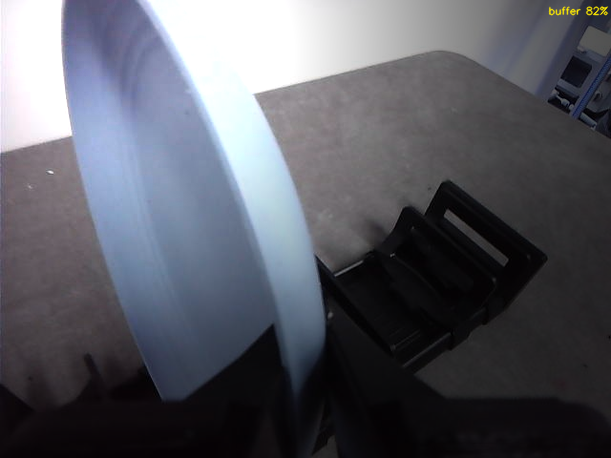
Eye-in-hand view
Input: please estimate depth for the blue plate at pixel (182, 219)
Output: 18.5cm.
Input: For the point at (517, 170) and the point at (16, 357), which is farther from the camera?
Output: The point at (517, 170).
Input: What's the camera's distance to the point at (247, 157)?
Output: 8.7cm.
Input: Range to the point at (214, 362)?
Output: 19.6cm.
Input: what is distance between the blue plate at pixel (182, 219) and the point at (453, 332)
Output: 27.9cm.
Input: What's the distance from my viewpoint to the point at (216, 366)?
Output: 19.5cm.
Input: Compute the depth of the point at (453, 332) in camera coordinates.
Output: 37.8cm.
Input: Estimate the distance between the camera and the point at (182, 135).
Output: 15.8cm.
